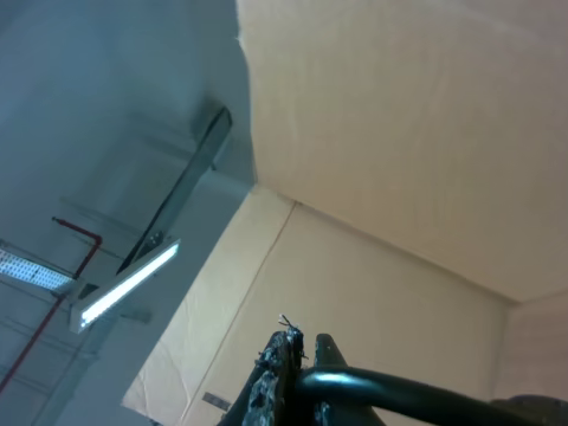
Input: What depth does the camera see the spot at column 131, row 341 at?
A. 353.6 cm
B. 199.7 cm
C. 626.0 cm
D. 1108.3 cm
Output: A
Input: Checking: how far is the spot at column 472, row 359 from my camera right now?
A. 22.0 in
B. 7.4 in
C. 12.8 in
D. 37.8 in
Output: D
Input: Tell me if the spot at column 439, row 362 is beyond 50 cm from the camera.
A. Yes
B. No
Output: A
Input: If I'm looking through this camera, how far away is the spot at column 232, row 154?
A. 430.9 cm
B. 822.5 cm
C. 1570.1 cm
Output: A
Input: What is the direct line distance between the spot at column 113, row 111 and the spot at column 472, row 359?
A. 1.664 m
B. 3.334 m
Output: B
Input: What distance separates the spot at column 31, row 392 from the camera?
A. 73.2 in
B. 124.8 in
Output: B
